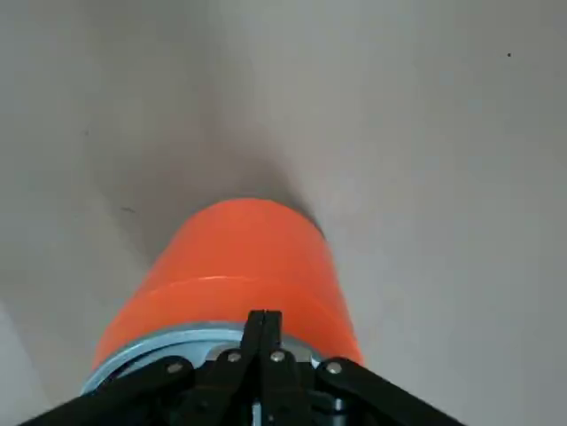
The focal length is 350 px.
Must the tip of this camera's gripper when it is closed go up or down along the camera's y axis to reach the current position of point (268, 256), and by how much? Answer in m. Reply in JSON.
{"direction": "up", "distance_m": 0.026}

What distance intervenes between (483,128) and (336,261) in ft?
0.647

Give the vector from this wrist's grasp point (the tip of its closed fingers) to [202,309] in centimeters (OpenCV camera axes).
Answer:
(-3.1, -0.8, 0.6)

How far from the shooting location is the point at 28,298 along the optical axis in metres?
0.373

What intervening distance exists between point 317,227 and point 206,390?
11.13 inches

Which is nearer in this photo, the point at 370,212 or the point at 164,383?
the point at 164,383

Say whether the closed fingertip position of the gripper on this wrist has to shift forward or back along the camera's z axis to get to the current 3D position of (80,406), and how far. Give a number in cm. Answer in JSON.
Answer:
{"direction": "back", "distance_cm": 7.0}

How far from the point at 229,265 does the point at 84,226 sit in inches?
9.03

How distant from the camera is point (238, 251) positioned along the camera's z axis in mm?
218

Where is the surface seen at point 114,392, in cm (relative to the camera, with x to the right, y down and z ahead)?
(-4.6, 4.7, 9.2)

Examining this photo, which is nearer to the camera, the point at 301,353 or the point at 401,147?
the point at 301,353

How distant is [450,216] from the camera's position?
1.186 ft

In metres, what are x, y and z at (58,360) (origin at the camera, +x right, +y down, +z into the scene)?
(-0.266, 0.168, 0.400)

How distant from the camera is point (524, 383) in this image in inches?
17.35

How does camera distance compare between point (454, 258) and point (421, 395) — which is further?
point (421, 395)

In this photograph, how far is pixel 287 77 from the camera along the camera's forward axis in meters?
0.311

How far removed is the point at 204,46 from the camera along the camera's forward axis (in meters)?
0.299

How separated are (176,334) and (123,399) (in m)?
0.059

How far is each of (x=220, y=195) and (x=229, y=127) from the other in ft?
0.222

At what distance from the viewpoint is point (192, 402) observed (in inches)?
3.17

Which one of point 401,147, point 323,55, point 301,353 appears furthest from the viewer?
point 401,147

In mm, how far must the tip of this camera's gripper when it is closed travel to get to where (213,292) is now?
35

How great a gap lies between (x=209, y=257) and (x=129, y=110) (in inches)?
7.37

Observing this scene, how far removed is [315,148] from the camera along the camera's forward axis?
333mm

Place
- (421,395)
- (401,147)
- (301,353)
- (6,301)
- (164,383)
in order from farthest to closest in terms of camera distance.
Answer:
(421,395), (6,301), (401,147), (301,353), (164,383)

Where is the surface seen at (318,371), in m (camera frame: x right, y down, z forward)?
(0.010, 0.048, 0.107)

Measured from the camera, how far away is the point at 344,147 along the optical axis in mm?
334
